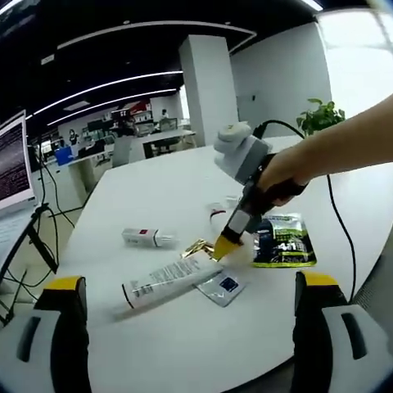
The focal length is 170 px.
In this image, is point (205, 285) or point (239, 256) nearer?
point (205, 285)

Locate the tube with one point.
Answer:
(166, 278)

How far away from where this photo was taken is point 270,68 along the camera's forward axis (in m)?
2.317

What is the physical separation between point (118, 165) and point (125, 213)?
1737 mm

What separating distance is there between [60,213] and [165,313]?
283.9cm

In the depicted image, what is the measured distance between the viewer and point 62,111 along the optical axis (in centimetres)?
401.0

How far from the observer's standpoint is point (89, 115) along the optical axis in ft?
15.095

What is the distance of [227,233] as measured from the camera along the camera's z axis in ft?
0.823

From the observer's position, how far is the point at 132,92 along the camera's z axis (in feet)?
15.788

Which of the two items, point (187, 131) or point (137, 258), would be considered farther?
point (187, 131)

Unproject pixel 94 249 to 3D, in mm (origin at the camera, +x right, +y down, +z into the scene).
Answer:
(-238, 125, 342)

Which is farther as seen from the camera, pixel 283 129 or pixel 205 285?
pixel 283 129

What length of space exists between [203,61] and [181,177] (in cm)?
277.3

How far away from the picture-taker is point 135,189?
0.641 meters

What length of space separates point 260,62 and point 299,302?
3.766 m

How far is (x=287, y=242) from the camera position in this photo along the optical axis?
0.948ft

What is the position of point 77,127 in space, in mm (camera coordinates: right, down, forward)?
(-4053, -2375, 4550)

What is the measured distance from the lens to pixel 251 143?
0.688 ft

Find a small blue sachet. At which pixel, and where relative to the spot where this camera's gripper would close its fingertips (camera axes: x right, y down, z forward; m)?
(223, 285), offset (0.048, 0.085, 0.113)
